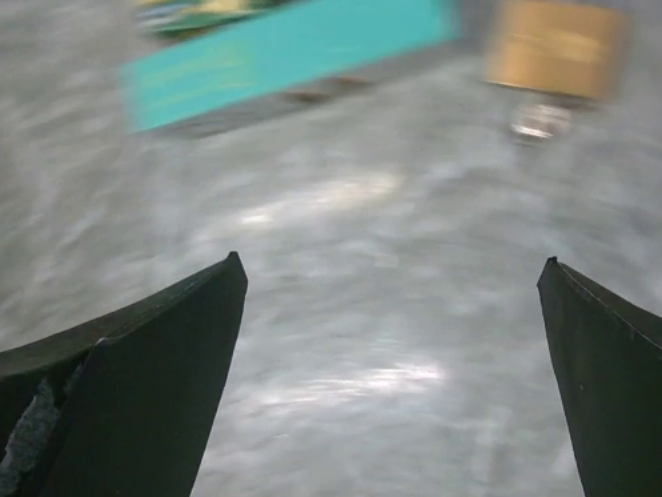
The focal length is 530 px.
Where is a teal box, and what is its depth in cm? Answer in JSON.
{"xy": [292, 44], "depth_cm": 26.8}
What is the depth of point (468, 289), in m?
0.30
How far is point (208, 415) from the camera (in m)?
0.12
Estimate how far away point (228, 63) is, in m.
0.28
